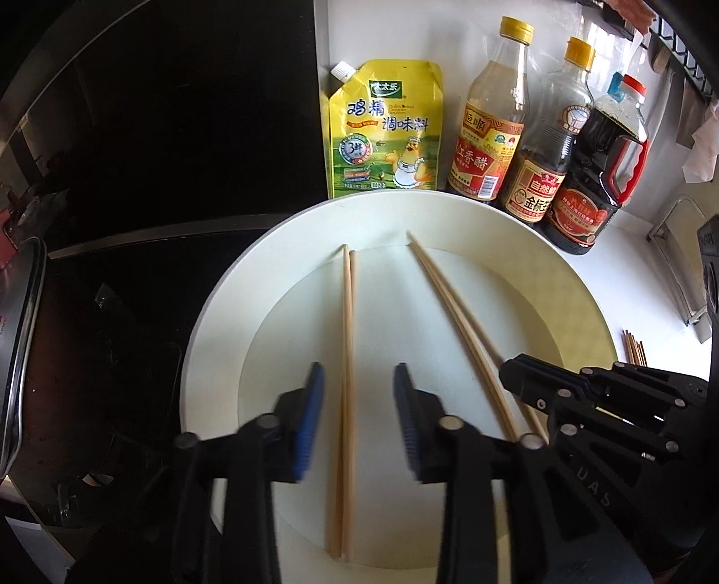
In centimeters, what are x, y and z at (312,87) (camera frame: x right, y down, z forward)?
(-3.8, -17.6, 17.5)

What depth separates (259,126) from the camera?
20.1 cm

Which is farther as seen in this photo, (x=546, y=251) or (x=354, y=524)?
(x=546, y=251)

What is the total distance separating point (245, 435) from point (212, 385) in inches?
3.88

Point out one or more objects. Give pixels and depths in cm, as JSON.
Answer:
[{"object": "big round white bowl", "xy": [580, 288], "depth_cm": 16.6}]

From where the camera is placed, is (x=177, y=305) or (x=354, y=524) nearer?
(x=354, y=524)

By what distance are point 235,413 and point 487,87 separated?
0.35 meters

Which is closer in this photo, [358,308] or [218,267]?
[358,308]

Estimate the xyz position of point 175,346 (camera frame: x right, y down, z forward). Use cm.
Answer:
(-17.0, 4.2, 21.3)

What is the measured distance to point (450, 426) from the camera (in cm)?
7.5

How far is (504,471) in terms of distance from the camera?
63mm

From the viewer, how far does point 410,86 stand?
227 mm

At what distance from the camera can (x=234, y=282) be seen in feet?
0.55

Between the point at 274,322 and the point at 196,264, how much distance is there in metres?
0.14

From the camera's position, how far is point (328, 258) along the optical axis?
234 mm

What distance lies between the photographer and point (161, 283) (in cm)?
25.5

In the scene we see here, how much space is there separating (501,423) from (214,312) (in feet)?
0.69

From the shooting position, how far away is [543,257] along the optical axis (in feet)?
0.62
